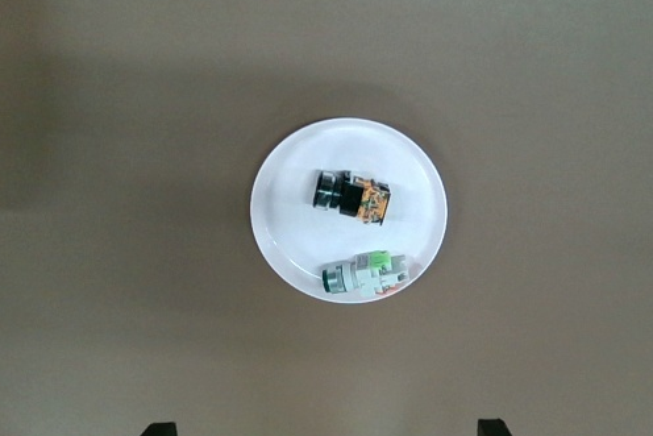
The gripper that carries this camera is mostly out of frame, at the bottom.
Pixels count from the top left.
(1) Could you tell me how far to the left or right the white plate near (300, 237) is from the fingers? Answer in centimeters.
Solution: 4.5 cm to the left
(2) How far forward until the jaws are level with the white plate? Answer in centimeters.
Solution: About 34.6 cm
